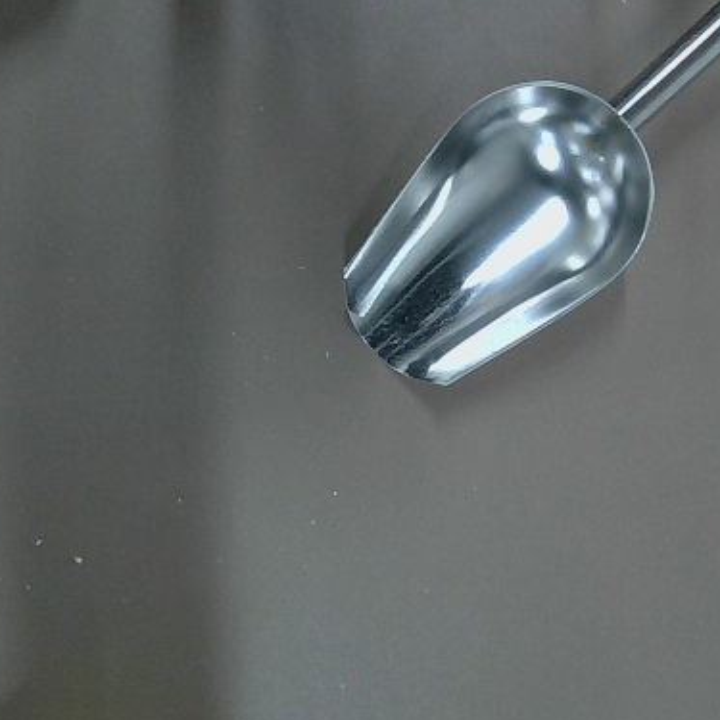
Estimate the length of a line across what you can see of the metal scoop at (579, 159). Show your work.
Physical size ≈ 8.5 cm
Edges: (499, 90), (648, 220)
Size in pixels = √((648 − 499)² + (220 − 90)²) = 198 px
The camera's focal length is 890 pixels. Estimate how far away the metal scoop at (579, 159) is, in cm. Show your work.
Distance from the camera = focal length × physical size / size in pixels = 890 × 8.5 / 198 = 38.2 cm
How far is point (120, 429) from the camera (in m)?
0.400
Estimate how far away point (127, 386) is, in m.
0.402
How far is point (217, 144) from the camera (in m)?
0.411
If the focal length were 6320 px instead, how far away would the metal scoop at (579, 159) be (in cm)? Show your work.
Distance from the camera = focal length × physical size / size in pixels = 6320 × 8.5 / 198 = 271.3 cm
